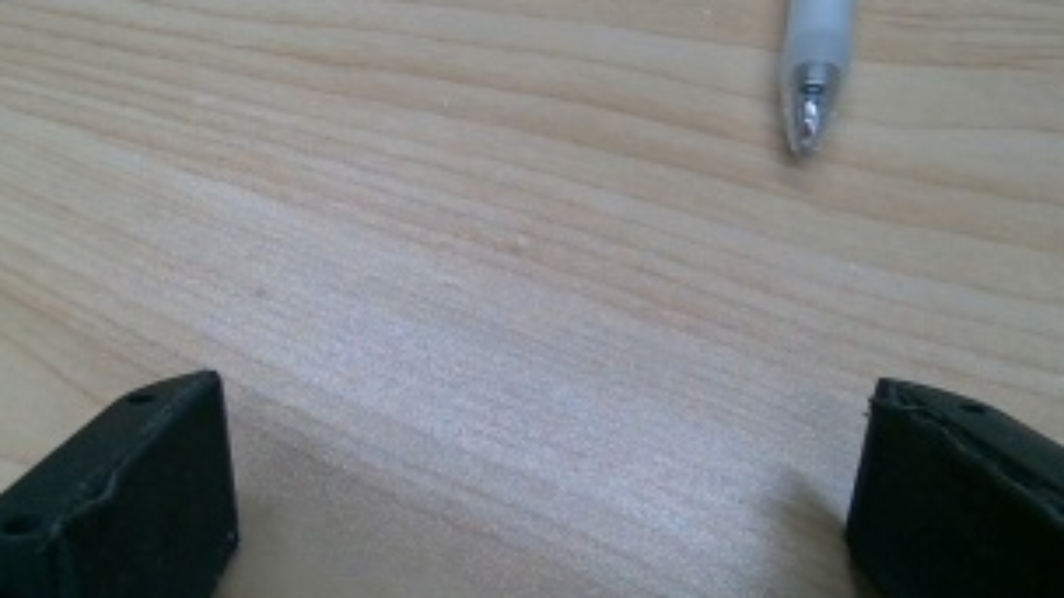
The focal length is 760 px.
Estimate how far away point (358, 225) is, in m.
0.124
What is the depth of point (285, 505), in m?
0.103
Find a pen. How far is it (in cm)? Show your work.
Location: (806, 96)
Edges: (781, 60), (844, 66)
Size in pixels = sqrt((844 - 781)**2 + (66 - 60)**2) = 63 px
Physical size ~ 1.0 cm
Distance = focal length * physical size / size in pixels = 760 * 1.0 / 63 = 12.1 cm
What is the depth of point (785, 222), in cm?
12.5
